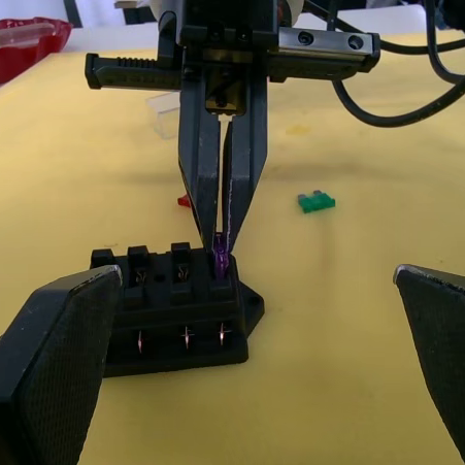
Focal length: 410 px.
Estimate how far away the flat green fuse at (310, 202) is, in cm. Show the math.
Physical size ~ 1.9 cm
Endpoints: (299, 205), (331, 197)
Apparent size = sqrt((331 - 299)**2 + (205 - 197)**2) = 33 px
Depth = focal length * physical size / apparent size = 410 * 1.9 / 33 = 23.6 cm
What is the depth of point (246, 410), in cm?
14.1
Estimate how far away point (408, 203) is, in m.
0.220
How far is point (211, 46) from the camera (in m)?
0.158
